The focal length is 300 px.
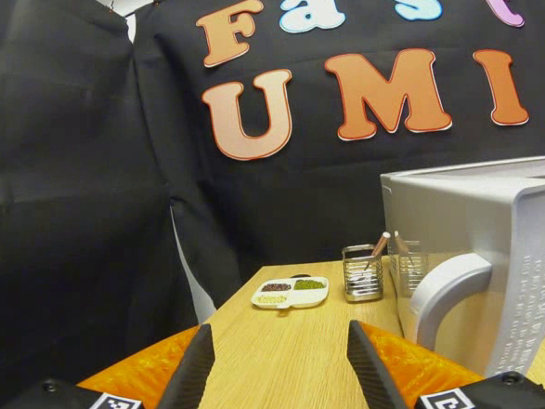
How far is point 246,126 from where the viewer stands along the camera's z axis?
0.93 meters

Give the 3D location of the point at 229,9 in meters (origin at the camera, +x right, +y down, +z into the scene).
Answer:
(-0.167, -0.859, 0.917)

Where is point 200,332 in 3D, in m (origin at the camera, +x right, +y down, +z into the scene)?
(-0.037, 0.075, 0.137)

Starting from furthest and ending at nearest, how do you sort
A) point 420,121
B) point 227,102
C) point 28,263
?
point 227,102
point 420,121
point 28,263

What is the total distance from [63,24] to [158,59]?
0.44 metres

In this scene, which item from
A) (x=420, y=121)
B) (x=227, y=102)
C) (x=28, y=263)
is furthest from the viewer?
(x=227, y=102)

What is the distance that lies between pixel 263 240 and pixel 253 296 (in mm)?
412

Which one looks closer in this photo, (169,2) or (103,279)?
(103,279)

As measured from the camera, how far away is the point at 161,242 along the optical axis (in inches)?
37.01

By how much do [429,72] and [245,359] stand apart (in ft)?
3.20

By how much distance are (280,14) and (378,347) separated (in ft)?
3.72

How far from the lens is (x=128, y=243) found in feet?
2.61

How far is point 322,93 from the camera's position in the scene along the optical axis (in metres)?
0.85

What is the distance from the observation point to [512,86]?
2.138ft

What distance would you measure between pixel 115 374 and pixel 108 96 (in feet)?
3.31

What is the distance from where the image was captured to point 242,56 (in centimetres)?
90.4

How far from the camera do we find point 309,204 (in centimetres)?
93.4

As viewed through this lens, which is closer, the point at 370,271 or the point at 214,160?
the point at 370,271

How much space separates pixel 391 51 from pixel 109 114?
0.94 meters

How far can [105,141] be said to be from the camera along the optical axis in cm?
78.3

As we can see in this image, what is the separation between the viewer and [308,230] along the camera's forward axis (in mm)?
957

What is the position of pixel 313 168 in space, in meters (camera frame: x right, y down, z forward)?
(0.127, -0.125, 0.905)
